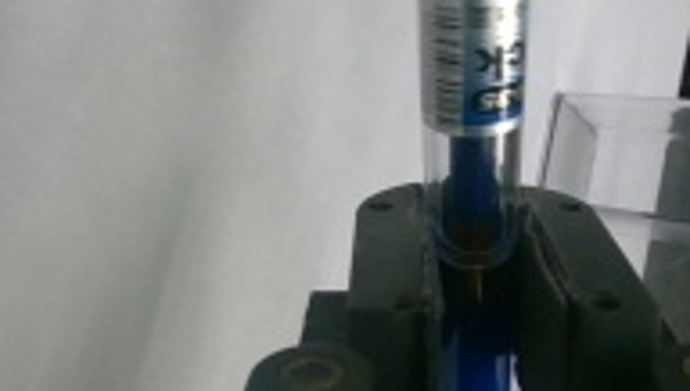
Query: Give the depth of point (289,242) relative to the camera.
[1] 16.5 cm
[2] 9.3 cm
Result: 1
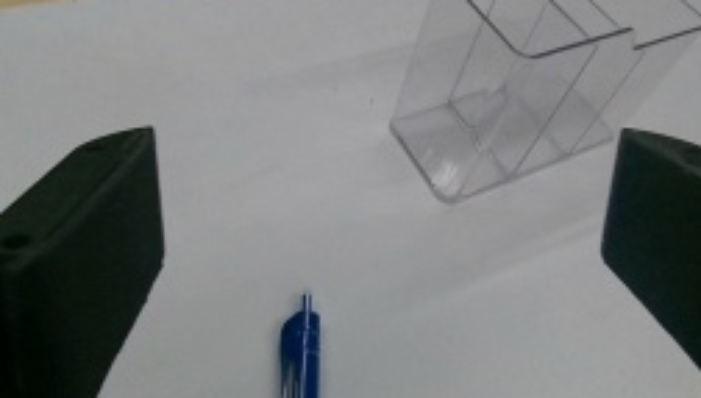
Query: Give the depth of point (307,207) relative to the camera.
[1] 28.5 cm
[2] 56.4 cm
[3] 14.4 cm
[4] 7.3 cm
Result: 1
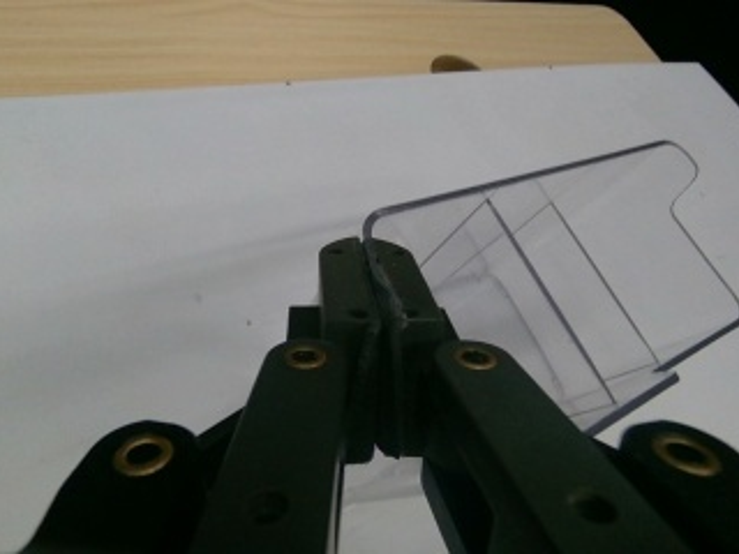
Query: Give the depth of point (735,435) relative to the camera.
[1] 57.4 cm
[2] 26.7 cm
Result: 2
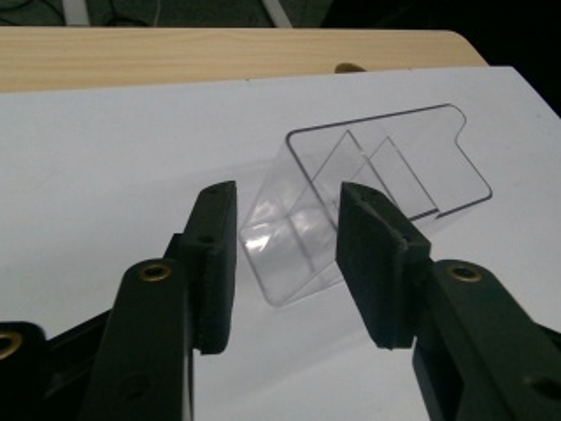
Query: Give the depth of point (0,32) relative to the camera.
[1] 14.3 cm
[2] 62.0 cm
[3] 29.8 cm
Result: 3
